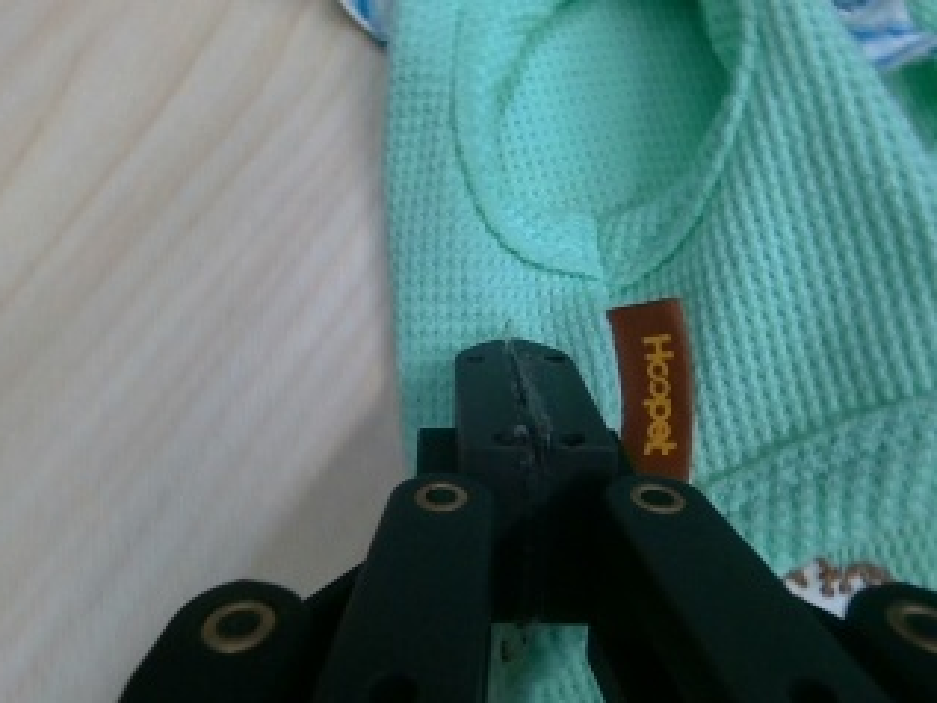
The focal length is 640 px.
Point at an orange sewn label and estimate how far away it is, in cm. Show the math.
Location: (642, 364)
Edges: (620, 395), (691, 388)
Apparent size = √((691 − 620)² + (395 − 388)²) = 71 px
True size ≈ 1.0 cm
Depth = focal length × true size ÷ apparent size = 640 × 1.0 ÷ 71 = 9.0 cm
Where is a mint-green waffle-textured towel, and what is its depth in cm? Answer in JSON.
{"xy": [654, 149], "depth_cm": 11.3}
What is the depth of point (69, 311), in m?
0.116
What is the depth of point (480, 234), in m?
0.105
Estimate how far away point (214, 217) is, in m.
0.124
